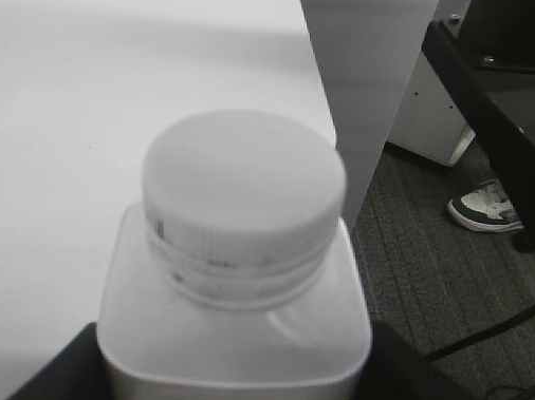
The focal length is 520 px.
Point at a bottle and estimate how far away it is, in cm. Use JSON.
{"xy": [235, 326], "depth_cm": 9.9}
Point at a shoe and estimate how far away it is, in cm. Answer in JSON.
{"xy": [485, 210], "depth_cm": 121.4}
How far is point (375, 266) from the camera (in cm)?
110.6
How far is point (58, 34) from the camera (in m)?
0.373
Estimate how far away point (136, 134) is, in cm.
29.9
